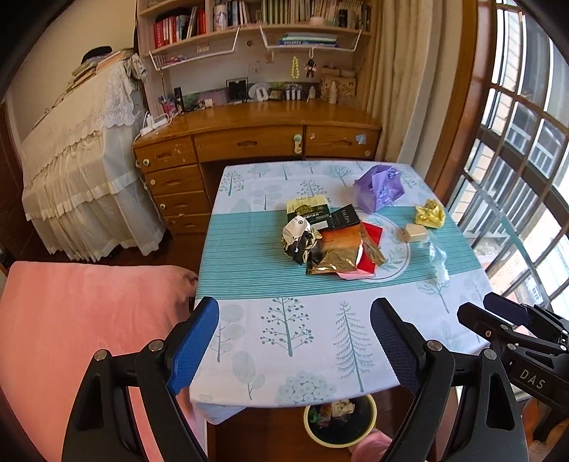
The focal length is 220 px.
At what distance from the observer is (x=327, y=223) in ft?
1.444

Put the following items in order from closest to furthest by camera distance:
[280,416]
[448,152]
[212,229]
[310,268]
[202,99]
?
1. [310,268]
2. [212,229]
3. [448,152]
4. [280,416]
5. [202,99]

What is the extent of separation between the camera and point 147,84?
0.736m

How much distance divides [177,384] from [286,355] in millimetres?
277

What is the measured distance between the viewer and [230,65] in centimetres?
92.9

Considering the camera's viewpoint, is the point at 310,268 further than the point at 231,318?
Yes

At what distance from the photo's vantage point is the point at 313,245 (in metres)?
0.407

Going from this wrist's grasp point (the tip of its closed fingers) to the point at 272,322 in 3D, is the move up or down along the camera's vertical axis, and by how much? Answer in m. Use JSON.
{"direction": "down", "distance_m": 0.096}

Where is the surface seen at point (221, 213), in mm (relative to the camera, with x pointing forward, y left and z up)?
(523, 180, 75)

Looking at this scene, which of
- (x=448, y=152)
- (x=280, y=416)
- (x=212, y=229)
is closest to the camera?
(x=212, y=229)

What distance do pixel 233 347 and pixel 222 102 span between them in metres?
1.284

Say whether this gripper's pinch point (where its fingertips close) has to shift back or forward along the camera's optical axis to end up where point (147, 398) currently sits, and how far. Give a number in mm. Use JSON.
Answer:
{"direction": "back", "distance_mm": 84}

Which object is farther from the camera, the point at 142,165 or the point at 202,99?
the point at 202,99

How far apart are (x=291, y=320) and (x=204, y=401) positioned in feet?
0.663

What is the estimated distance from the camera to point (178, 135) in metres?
0.792

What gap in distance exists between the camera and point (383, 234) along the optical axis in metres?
0.474

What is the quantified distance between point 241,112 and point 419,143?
2.761 ft

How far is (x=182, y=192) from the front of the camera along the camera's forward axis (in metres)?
1.039

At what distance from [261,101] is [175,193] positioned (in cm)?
71.0

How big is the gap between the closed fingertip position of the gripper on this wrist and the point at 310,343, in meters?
0.231

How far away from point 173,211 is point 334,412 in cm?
129.9

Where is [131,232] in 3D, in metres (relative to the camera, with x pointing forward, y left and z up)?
(1.046, 0.967, 0.067)

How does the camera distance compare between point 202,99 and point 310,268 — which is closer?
point 310,268

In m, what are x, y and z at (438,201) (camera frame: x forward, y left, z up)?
(0.561, -0.450, 0.130)

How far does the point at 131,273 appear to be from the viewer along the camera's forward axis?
0.551m

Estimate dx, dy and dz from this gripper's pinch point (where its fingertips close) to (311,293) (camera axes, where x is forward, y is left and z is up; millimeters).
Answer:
(253, -32, -54)

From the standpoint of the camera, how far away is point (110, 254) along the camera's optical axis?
1.193m
